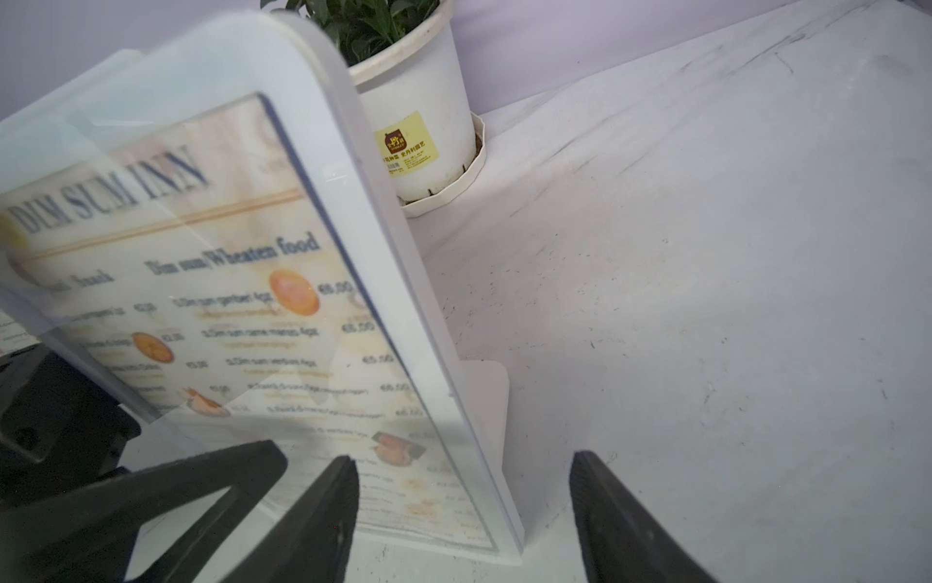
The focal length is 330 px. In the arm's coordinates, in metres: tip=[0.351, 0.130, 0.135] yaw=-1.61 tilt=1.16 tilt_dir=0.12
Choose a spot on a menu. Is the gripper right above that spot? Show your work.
Menu: at (176, 241)
Where the gripper would land: (534, 516)
Error right in the picture ~ -0.064 m
Error up in the picture ~ 0.046 m
Picture right, in the arm's axes = (cos(yaw), sin(yaw)) = (cos(-1.61), sin(-1.61)) = (-0.039, -0.999)
Picture up, in the arm's axes = (-sin(yaw), cos(yaw)) = (0.999, -0.039)
Move = error right * picture right + error up * picture up = -0.064 * (-0.039, -0.999) + 0.046 * (0.999, -0.039) = (0.048, 0.062) m
New position = tip + move = (0.351, 0.130) + (0.048, 0.062) = (0.399, 0.192) m
Length of the move = sqrt(0.048**2 + 0.062**2) = 0.078 m
Lined up (within 0.02 m)? 0.078 >= 0.02, so no
